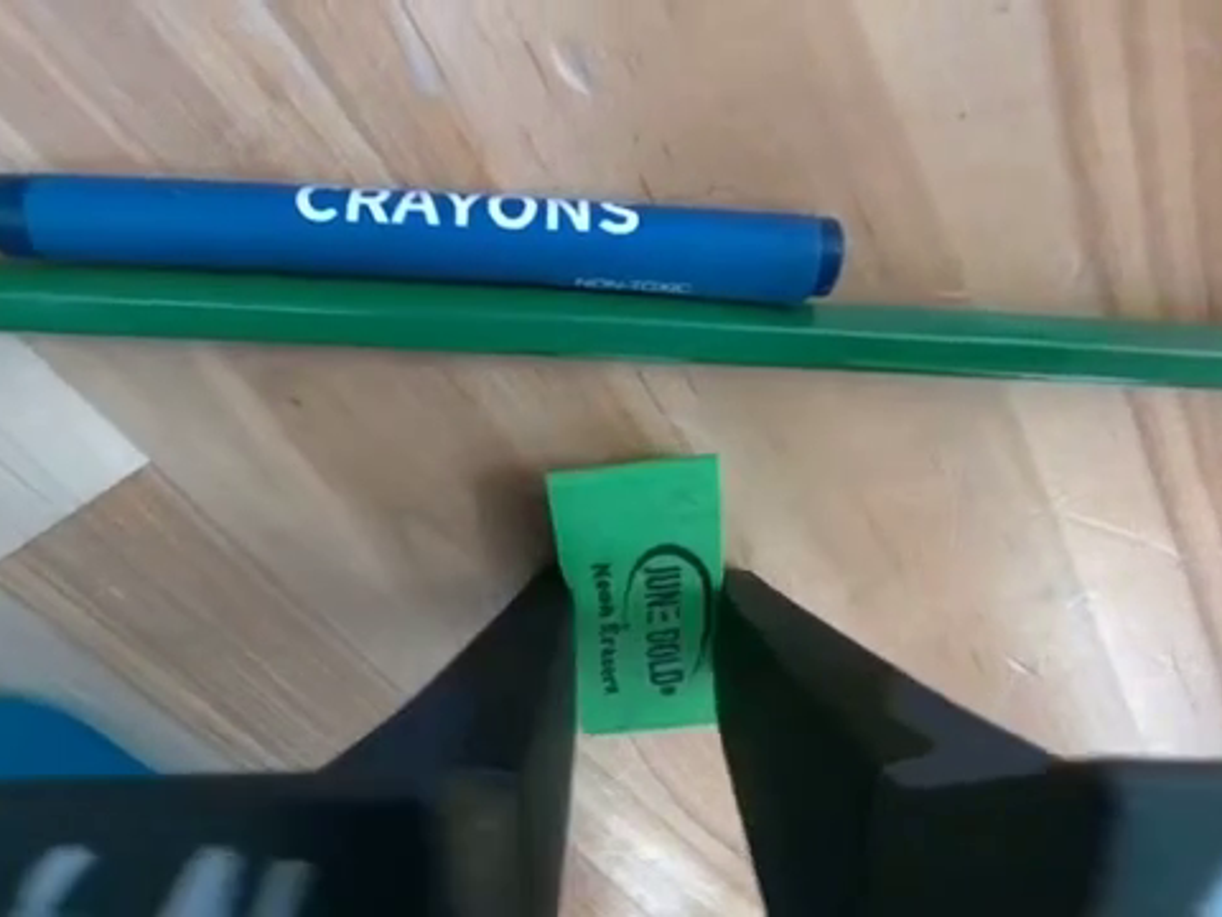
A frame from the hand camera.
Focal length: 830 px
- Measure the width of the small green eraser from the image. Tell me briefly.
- About 1.8 centimeters, judging by the image.
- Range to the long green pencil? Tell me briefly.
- The long green pencil sits about 8.0 centimeters away.
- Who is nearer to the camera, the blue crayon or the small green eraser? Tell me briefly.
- The blue crayon.
